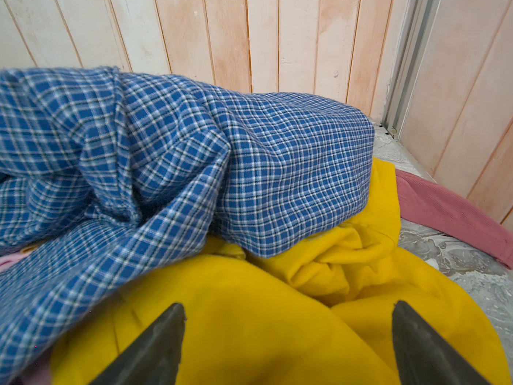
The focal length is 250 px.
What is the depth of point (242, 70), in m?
0.437
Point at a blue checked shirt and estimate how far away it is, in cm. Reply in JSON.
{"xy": [143, 158], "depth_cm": 11.2}
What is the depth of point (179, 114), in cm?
11.7
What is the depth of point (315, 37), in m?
0.422
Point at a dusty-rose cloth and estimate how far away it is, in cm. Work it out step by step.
Location: (454, 215)
Opposite edges: (448, 235), (464, 199)
Apparent size = √((464 − 448)² + (235 − 199)²) = 39 px
True size ≈ 4.3 cm
Distance from the camera = focal length × true size ÷ apparent size = 250 × 4.3 ÷ 39 = 27.6 cm
